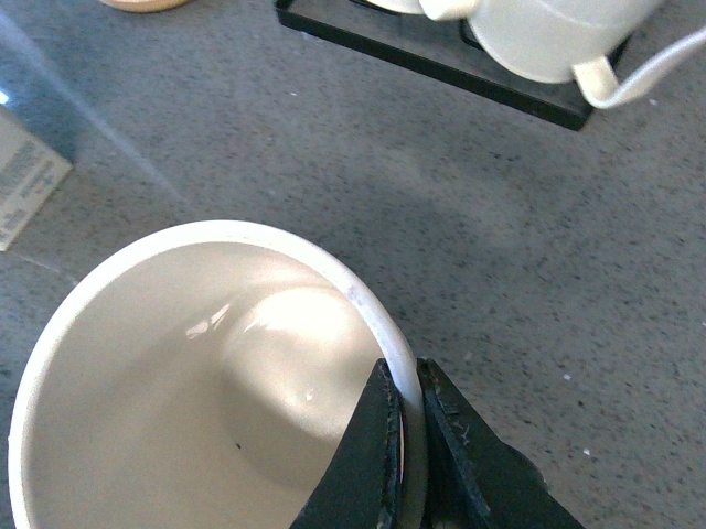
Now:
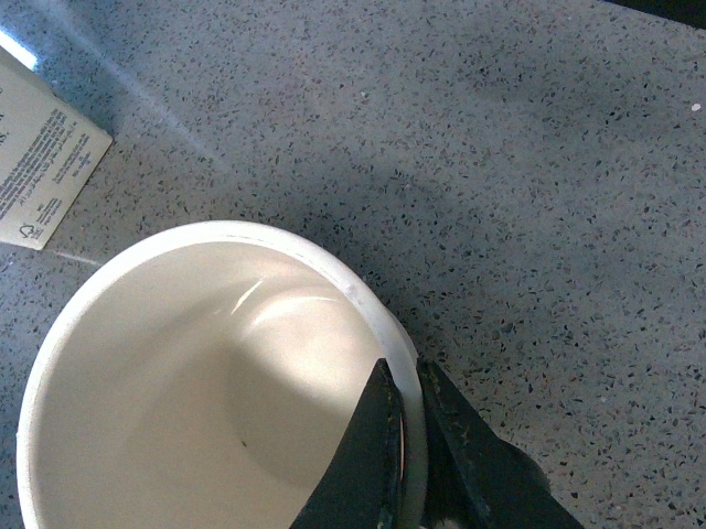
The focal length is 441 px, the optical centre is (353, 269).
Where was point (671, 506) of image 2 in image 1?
hidden
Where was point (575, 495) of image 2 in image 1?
hidden
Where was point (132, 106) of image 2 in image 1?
[90, 141]
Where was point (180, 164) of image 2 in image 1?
[126, 187]
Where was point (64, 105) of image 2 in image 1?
[35, 138]
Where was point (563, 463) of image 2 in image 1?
hidden
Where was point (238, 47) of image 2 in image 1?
[179, 101]
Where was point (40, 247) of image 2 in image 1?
[4, 248]
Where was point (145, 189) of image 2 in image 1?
[96, 205]
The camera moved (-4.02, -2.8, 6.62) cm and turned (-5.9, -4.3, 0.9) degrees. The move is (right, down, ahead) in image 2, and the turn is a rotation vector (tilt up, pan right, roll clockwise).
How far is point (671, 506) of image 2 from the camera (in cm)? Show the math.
Same point in image 1: hidden, so can't triangulate
Depth ≈ 15.8 cm
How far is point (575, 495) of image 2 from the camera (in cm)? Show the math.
Same point in image 1: hidden, so can't triangulate
Depth ≈ 16.4 cm
